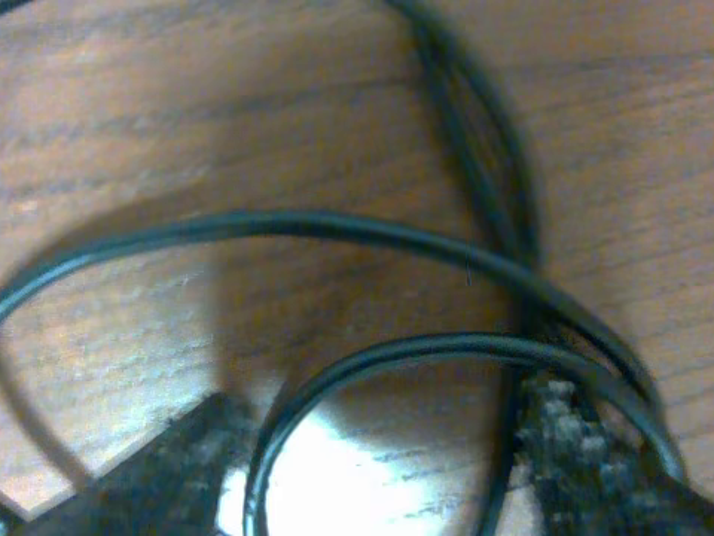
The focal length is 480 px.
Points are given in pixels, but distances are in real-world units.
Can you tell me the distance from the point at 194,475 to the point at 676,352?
9.4 cm

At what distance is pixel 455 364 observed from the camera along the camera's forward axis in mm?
96

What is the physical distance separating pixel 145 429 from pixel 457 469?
6.5 cm

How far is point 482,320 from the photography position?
0.094m

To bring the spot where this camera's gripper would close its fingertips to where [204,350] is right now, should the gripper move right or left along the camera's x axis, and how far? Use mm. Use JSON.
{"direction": "left", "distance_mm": 32}

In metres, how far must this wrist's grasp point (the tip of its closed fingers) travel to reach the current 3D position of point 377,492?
0.014

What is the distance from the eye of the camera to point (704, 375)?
95mm

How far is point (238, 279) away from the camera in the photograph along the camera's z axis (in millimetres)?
94

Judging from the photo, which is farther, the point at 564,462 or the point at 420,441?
the point at 420,441

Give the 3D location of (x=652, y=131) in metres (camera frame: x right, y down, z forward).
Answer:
(0.055, -0.025, 0.088)

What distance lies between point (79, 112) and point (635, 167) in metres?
0.104

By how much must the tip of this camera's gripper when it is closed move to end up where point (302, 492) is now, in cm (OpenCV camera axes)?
(-1.3, 1.2, 0.6)

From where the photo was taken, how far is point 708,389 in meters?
0.096

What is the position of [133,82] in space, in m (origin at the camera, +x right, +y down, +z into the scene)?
(-0.041, -0.034, 0.089)

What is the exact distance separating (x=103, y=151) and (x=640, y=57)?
101mm

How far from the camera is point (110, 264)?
0.310ft

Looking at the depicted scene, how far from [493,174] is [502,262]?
1.7 cm

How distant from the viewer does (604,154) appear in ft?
0.291

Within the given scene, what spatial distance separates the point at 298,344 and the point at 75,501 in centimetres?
4.4

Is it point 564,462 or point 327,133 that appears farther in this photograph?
point 327,133

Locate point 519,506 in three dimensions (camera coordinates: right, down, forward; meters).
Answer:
(0.034, 0.050, 0.101)

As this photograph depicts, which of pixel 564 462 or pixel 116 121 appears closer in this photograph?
pixel 564 462

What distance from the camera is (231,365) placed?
0.097 meters

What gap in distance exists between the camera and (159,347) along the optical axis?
97mm
